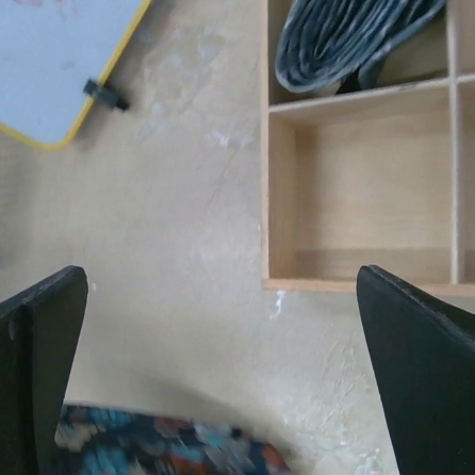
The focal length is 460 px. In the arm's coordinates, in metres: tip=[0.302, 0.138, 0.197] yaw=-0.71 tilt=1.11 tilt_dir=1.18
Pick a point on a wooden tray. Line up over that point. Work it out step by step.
Wooden tray: at (472, 177)
Where the gripper would land: (370, 278)
Gap right in the image: about 0.064 m
Gap up in the image: about 0.059 m
Image right, in the arm's axes = (cos(yaw), sin(yaw)) = (cos(-0.71), sin(-0.71)) = (0.758, -0.652)
Image up, in the arm's axes = (-sin(yaw), cos(yaw)) = (0.652, 0.758)
Move = gap right * image right + gap up * image up = 0.064 * (0.758, -0.652) + 0.059 * (0.652, 0.758) = (0.087, 0.003) m
Target = tip + move = (0.302, 0.138) + (0.087, 0.003) = (0.389, 0.141) m
Distance to move = sqrt(0.087^2 + 0.003^2) = 0.087 m
Lined up before moving (within 0.02 m)? 0.087 >= 0.02, so no
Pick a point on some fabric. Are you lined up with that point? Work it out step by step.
Fabric: at (115, 442)
Where the gripper would land: (370, 278)
Gap right in the image: about -0.170 m
Gap up in the image: about -0.117 m
Image right, in the arm's axes = (cos(yaw), sin(yaw)) = (cos(-0.71), sin(-0.71)) = (0.758, -0.652)
Image up, in the arm's axes = (-sin(yaw), cos(yaw)) = (0.652, 0.758)
Move = gap right * image right + gap up * image up = -0.170 * (0.758, -0.652) + (-0.117) * (0.652, 0.758) = (-0.205, 0.022) m
Target = tip + move = (0.302, 0.138) + (-0.205, 0.022) = (0.097, 0.160) m
Distance to move = sqrt((-0.205)^2 + 0.022^2) = 0.206 m
Lined up (within 0.02 m)? 0.206 >= 0.02, so no
